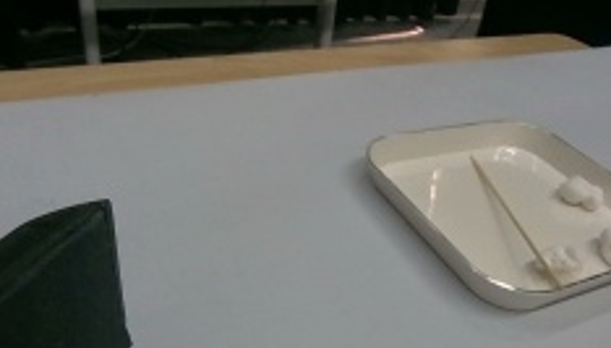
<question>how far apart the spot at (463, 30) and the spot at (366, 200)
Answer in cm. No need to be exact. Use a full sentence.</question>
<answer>Between the spot at (463, 30) and the spot at (366, 200), the distance is 250 cm.</answer>
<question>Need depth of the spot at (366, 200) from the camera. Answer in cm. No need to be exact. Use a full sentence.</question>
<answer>From the viewpoint of this photo, the spot at (366, 200) is 34 cm away.</answer>
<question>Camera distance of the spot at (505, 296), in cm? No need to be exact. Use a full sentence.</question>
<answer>The depth of the spot at (505, 296) is 26 cm.</answer>
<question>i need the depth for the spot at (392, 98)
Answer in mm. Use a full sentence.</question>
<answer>Looking through the camera, the spot at (392, 98) is about 462 mm away.</answer>
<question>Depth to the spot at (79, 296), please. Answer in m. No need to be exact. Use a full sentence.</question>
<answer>The z-distance from the camera to the spot at (79, 296) is 0.08 m.</answer>
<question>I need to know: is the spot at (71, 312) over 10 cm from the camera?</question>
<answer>No.</answer>
